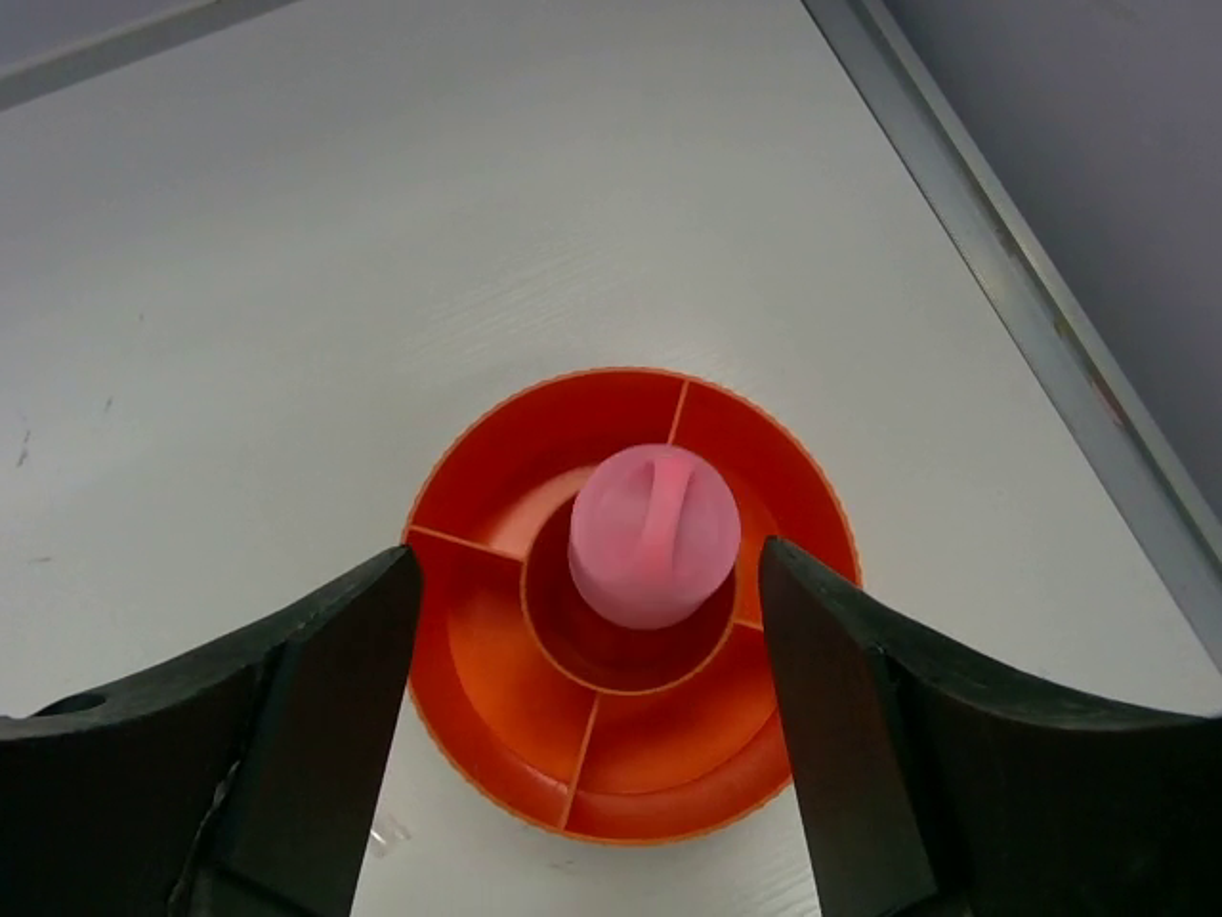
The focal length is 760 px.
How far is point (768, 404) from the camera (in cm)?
34.9
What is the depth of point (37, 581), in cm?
33.2
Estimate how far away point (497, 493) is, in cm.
27.5
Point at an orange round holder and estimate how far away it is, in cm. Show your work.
Position in the image: (583, 707)
Opposite edges: (536, 823), (694, 379)
Size in pixels = √((694 - 536)² + (823 - 379)²) = 471 px
Physical size ≈ 14.8 cm
Distance = focal length × physical size / size in pixels = 760 × 14.8 / 471 = 23.9 cm
